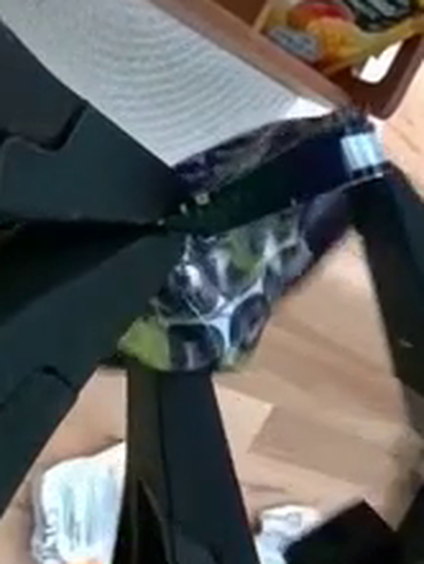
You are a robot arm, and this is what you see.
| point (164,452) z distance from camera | 12.6 centimeters. |
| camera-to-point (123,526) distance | 15.4 centimeters. |
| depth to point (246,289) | 13.0 centimeters. |
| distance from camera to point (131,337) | 12.4 centimeters. |
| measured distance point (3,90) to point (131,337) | 6.7 centimeters. |
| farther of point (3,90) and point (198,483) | Point (198,483). |
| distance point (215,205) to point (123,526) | 7.0 centimeters. |
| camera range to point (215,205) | 11.1 centimeters. |
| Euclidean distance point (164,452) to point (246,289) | 2.7 centimeters. |
